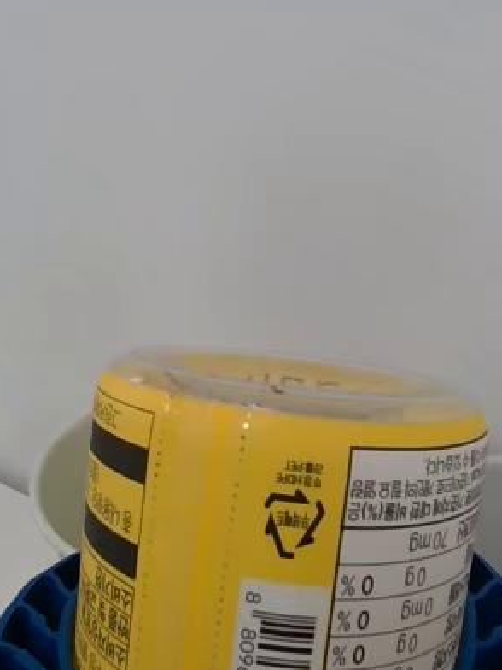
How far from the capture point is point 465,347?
1.298 ft

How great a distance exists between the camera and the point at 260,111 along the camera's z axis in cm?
40.8

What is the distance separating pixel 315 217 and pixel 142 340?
0.191 m

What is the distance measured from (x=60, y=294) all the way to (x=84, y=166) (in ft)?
0.388

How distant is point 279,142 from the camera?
410 mm

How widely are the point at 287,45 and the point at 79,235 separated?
0.227 metres

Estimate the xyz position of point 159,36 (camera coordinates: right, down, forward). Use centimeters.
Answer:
(-5.8, -18.9, 42.4)

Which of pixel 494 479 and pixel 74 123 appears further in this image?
pixel 74 123

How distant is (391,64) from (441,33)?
0.029 meters

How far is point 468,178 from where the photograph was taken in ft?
1.165

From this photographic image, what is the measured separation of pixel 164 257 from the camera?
1.617 feet

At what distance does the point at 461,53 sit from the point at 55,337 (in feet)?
1.310

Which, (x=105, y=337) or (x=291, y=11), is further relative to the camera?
(x=105, y=337)

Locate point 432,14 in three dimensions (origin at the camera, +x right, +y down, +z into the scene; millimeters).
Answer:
(90, -159, 335)

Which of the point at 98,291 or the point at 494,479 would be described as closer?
the point at 494,479

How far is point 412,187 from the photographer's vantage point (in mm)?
374

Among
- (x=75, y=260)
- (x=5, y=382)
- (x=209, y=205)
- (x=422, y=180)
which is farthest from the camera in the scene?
(x=5, y=382)

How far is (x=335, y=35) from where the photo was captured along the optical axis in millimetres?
366

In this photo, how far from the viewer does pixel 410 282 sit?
0.398 meters

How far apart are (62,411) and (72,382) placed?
0.128ft

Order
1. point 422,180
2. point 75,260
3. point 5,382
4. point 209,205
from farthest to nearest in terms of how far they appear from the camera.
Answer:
1. point 5,382
2. point 75,260
3. point 209,205
4. point 422,180

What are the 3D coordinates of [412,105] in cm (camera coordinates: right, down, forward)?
(8.5, -12.1, 35.8)

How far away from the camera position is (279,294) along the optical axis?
45.4 centimetres
